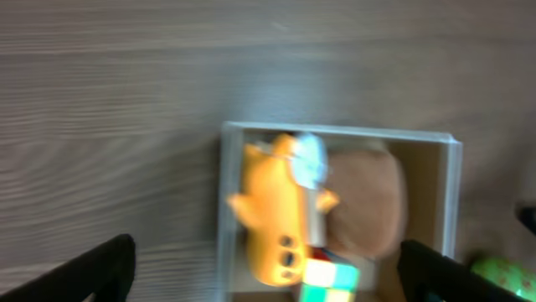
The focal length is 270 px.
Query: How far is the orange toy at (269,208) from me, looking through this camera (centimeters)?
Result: about 24.5 centimeters
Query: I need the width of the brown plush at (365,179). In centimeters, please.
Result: about 5.8 centimeters
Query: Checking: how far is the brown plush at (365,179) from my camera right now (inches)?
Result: about 9.3 inches
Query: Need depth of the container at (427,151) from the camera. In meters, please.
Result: about 0.246 meters
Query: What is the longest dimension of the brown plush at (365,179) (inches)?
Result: about 3.8 inches
